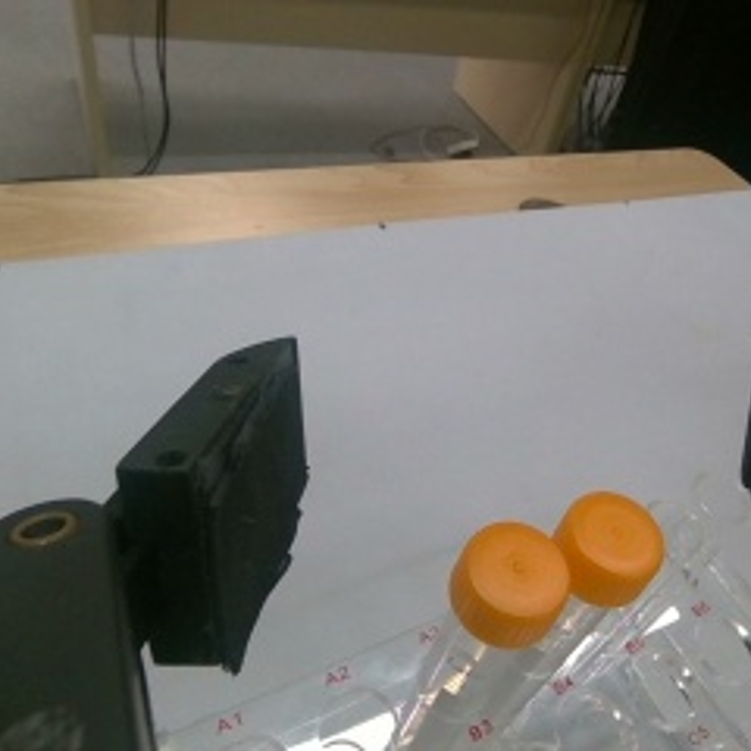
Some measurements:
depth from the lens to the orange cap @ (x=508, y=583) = 12.1 cm
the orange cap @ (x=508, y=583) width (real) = 2.1 cm
